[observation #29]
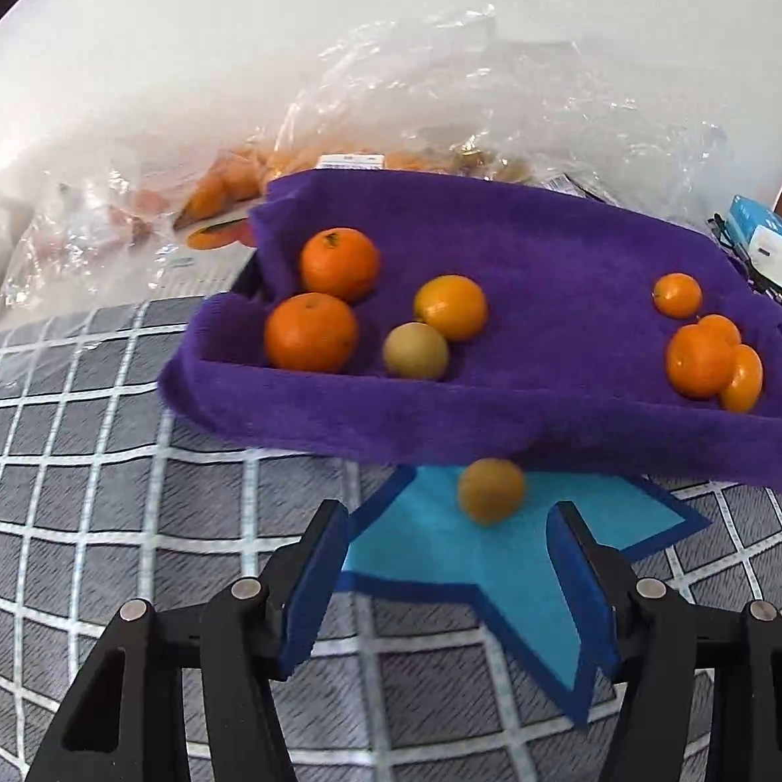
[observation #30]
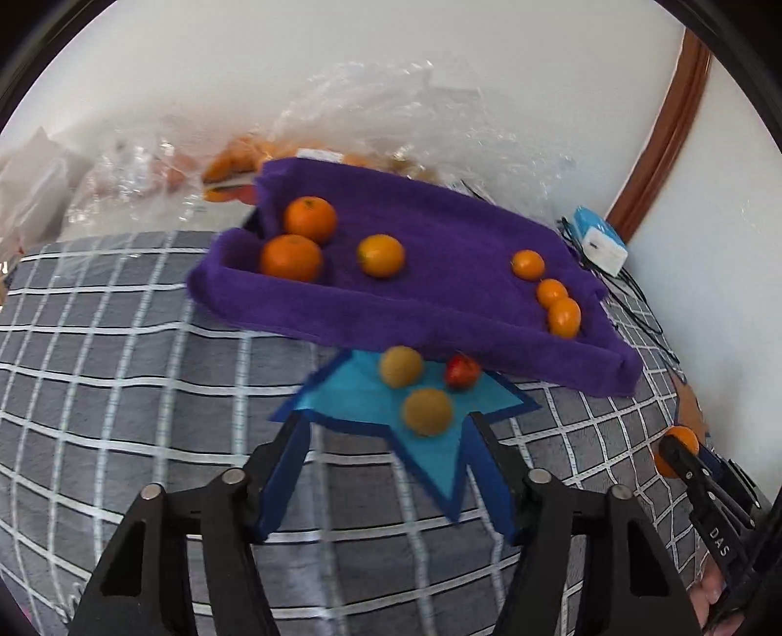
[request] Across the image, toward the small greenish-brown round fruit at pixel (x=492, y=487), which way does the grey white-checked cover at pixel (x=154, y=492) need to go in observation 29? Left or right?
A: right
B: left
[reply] A
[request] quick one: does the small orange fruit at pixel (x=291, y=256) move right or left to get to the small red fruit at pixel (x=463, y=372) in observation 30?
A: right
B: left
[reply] A
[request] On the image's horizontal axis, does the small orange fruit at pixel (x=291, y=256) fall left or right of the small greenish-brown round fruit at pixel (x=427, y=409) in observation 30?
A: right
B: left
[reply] B
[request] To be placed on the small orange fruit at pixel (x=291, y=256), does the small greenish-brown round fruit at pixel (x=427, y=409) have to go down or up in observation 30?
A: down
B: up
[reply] B
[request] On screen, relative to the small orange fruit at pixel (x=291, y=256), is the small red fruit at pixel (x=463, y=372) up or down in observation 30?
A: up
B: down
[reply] B
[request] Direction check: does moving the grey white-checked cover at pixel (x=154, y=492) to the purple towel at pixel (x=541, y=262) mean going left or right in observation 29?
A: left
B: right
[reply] B
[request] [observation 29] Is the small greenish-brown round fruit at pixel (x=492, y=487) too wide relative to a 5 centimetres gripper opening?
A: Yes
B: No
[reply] B
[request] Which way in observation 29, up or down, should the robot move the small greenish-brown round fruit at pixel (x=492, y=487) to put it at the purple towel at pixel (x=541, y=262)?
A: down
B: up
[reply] B
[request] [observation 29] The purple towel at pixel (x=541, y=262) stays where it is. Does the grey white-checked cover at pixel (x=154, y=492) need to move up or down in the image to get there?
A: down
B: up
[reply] B
